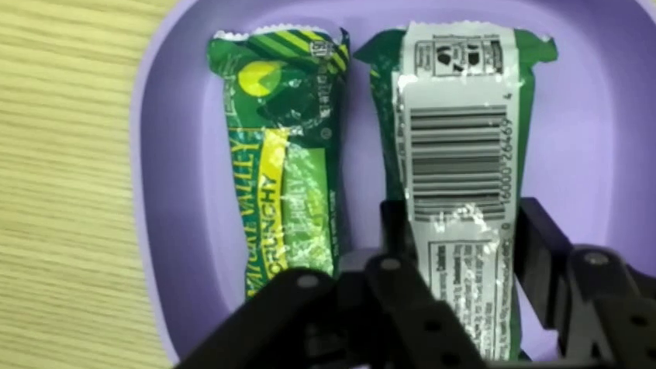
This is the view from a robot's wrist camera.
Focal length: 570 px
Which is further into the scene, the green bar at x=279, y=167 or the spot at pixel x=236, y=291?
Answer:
the spot at pixel x=236, y=291
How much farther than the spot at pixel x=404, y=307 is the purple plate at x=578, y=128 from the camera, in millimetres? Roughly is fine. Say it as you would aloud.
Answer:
one hundred millimetres
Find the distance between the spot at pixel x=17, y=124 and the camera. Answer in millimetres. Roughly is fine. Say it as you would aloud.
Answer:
two hundred twenty-five millimetres
